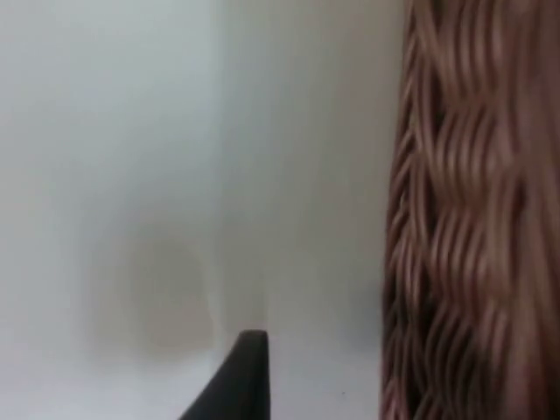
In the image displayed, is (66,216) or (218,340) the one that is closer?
(66,216)

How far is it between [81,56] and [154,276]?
5.0cm

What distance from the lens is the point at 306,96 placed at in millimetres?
137

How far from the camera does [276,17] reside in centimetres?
12.9

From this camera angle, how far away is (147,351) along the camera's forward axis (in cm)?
12.8

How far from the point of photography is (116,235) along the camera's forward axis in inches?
4.75

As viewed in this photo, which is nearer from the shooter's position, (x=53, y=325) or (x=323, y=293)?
(x=53, y=325)

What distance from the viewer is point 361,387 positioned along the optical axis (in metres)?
0.160

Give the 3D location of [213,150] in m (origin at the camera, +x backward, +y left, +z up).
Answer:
(-0.128, 0.017, 0.017)

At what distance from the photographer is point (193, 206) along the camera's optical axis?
12.8 centimetres

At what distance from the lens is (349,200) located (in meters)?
0.149

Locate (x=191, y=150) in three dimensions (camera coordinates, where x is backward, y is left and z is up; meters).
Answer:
(-0.125, 0.021, 0.016)

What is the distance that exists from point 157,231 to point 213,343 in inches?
1.29

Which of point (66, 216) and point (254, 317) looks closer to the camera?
point (66, 216)

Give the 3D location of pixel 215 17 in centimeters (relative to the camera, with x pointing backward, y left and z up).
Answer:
(-12.2, 1.5, 4.6)

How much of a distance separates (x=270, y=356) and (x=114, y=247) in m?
0.052

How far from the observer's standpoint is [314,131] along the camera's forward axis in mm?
140

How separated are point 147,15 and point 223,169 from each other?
0.037m

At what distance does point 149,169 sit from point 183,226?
0.016m

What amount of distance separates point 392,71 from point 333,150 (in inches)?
1.10

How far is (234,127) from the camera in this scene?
0.129 meters
